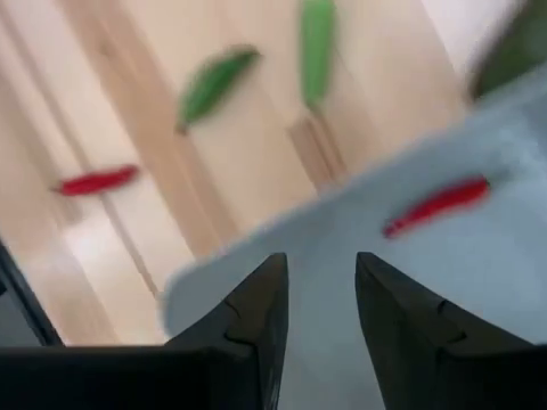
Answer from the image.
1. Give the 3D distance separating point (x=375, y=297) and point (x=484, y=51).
142 millimetres
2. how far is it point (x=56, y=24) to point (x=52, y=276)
169 millimetres
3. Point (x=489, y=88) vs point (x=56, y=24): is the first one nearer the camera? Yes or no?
yes
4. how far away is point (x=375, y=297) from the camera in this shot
84 millimetres
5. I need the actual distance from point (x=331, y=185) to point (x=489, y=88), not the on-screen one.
86 millimetres
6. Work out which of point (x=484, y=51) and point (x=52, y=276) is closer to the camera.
point (x=484, y=51)
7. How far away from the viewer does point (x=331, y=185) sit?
199 millimetres
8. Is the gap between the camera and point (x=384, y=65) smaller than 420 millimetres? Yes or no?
yes
